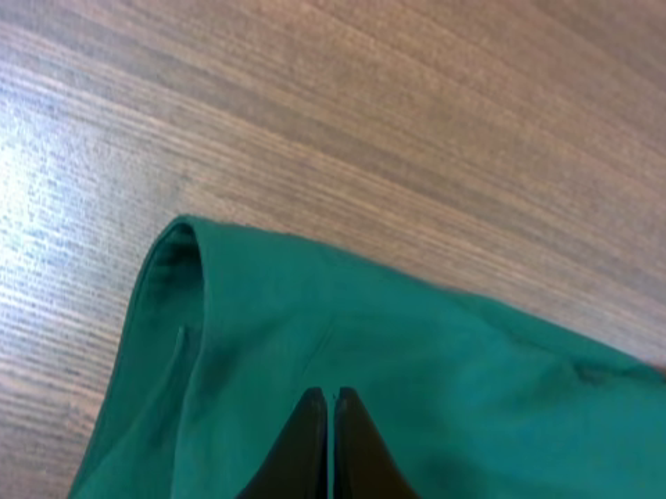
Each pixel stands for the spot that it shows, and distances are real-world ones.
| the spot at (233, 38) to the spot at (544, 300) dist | 7.7 in. |
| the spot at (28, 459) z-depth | 5.9 in. |
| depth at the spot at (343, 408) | 3.2 in. |
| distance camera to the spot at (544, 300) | 9.0 in. |
